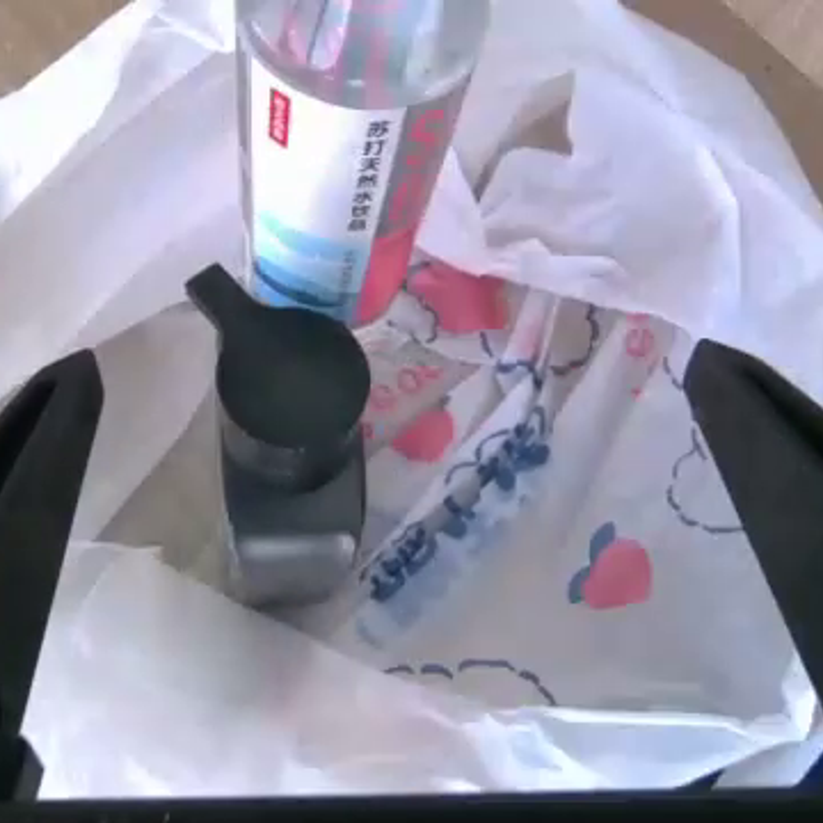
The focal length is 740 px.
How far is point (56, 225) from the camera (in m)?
0.255
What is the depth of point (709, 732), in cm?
21.3
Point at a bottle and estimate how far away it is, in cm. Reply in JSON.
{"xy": [357, 67], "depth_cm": 15.6}
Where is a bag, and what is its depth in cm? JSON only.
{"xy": [554, 602], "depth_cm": 26.4}
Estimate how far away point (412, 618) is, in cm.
26.0
